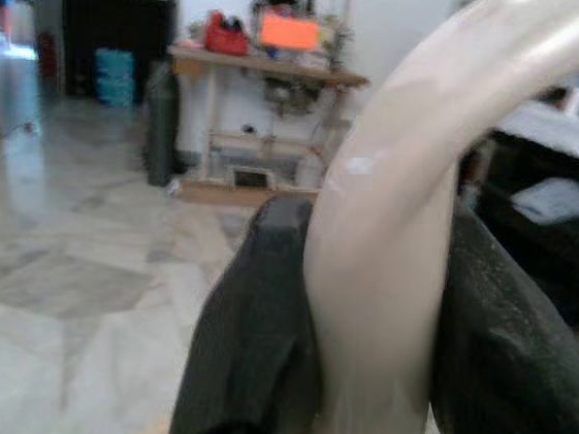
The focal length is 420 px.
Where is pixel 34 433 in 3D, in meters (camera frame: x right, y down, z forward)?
(-0.544, 0.462, 0.909)

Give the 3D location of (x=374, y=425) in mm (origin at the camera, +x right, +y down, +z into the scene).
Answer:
(14, 34, 69)

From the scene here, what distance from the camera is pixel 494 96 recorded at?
8.3 cm

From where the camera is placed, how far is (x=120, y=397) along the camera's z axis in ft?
3.311

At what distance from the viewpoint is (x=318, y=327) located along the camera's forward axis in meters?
0.064

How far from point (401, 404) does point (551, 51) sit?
69mm

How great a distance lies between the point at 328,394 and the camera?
6.7 centimetres

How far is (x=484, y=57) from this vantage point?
8.0 cm

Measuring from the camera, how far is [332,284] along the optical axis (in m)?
0.062

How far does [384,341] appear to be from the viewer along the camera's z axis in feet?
0.206

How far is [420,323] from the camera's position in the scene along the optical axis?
6.1cm

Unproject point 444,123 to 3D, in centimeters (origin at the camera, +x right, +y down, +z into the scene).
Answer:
(3.2, -1.9, 8.4)

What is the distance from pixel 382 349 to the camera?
0.063m
